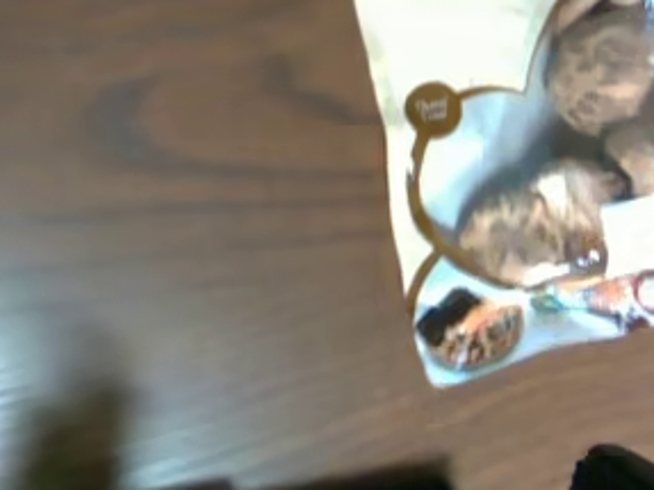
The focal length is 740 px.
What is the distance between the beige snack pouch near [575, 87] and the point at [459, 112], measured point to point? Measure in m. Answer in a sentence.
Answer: The actual distance between the beige snack pouch near [575, 87] and the point at [459, 112] is close to 0.044 meters.
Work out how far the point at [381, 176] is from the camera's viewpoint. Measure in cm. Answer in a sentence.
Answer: Looking through the camera, the point at [381, 176] is about 33.3 centimeters away.
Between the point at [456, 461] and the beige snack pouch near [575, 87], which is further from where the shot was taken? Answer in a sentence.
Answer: From the camera's viewpoint, the farther of the beige snack pouch near [575, 87] and the point at [456, 461] is the point at [456, 461].
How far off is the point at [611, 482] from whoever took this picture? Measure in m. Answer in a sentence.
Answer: The point at [611, 482] appears at a camera distance of 0.092 meters.
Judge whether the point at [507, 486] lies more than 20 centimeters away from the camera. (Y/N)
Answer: Y
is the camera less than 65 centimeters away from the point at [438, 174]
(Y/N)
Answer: Y
